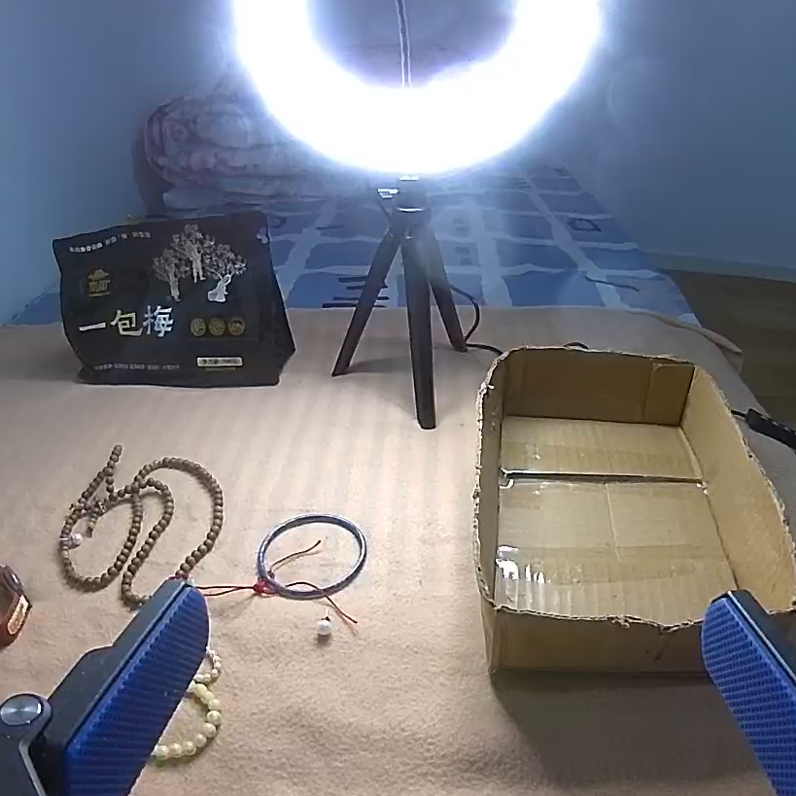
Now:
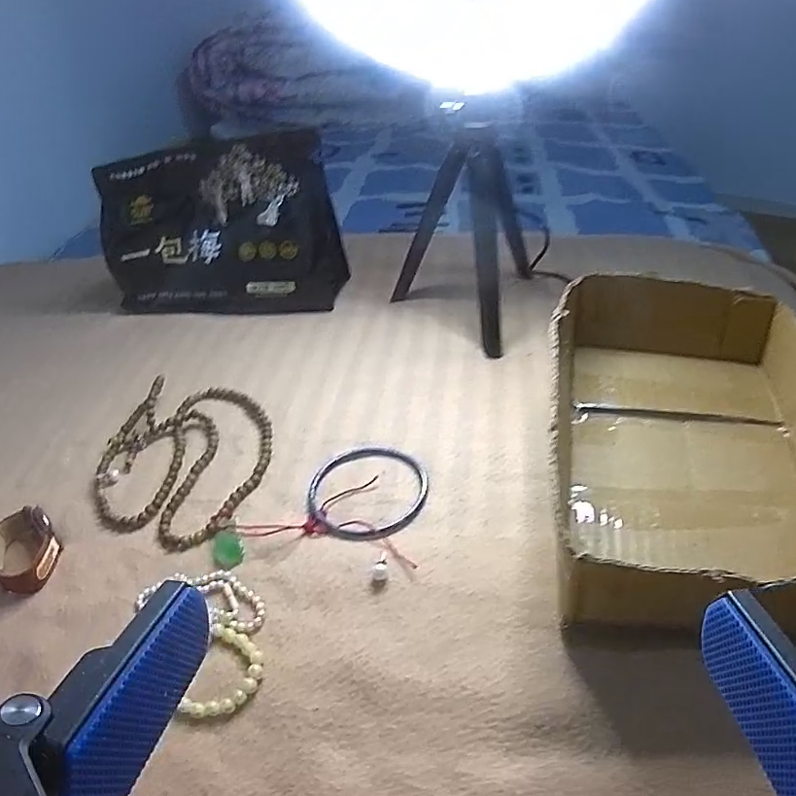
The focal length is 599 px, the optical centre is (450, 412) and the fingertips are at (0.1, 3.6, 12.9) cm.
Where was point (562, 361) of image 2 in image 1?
[488, 432]
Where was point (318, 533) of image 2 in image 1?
[267, 593]
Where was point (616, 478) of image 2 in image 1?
[541, 538]
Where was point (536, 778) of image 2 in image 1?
out of view
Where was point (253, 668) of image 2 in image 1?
[212, 714]
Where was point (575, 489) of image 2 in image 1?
[502, 549]
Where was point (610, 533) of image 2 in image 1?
[534, 588]
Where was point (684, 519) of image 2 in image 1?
[605, 573]
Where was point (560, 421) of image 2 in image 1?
[485, 488]
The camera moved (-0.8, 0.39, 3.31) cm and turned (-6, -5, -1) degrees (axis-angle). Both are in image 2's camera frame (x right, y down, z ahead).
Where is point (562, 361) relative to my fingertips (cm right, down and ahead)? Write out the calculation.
Same point in image 1: (488, 432)
Lens distortion: small
Without the rotation = (488, 432) rotated by (6, 5, 1) degrees = (541, 370)
Parallax in x = 541 - 562 = -21 px
Pixels from centre = 541 - 450 = 91 px
Depth = (focal length * move right - pixels from centre * move ahead) / parallax = (599 * (-0.8) - 91 * 3.31) / (-21) = (-479.2 - 301.21) / (-21) = -780.41 / (-21) = 37.2 cm
Right of the camera = (x - centre x) * depth / focal length = (562 - 450) * 37.2 / 599 = 7.0 cm
Down from the camera = (y - centre y) * depth / focal length = (361 - 412) * 37.2 / 599 = -3.2 cm
From the fingertips = (right, down, depth) - fingertips = (7.0, -3.2, 37.2) - (0.1, 3.6, 12.9) = (6.9, -6.8, 24.3) cm
Between the fingers? no
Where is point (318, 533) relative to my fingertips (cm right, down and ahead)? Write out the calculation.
Same point in image 1: (267, 593)
Lens distortion: too large to triangulate
Depth: about 32.8 cm
Right of the camera: about -7.5 cm
Down from the camera: about 6.8 cm
From the fingertips = (right, down, depth) - fingertips = (-7.5, 6.8, 32.8) - (0.1, 3.6, 12.9) = (-7.6, 3.2, 19.9) cm
Between the fingers? no
